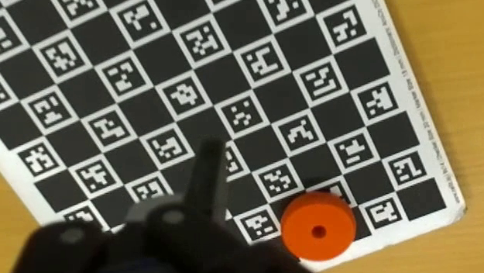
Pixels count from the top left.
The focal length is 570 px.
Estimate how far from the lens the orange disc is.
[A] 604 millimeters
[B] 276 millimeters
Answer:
B
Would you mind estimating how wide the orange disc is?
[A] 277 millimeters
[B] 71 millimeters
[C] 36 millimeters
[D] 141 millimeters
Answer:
C
